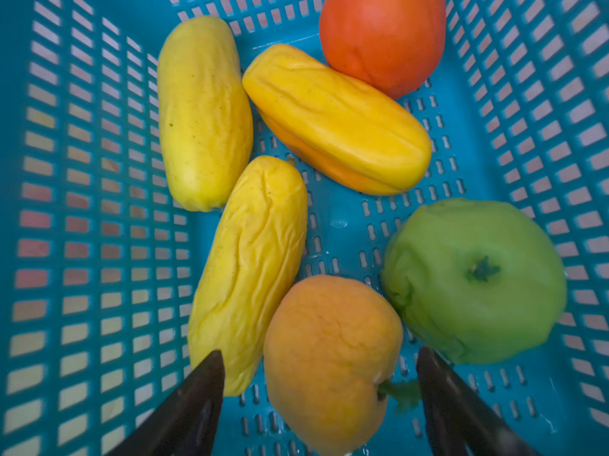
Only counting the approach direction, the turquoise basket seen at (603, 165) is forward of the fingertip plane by 1.7 inches.
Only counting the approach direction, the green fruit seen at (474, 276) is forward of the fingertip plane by 0.4 inches.
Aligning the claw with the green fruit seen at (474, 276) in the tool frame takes 2.1 inches right and 1.2 inches up.
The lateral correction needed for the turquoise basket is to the right.
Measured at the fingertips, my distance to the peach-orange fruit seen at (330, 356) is 0.3 inches.
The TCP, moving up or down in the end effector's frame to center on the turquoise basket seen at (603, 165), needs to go 2.4 inches up.
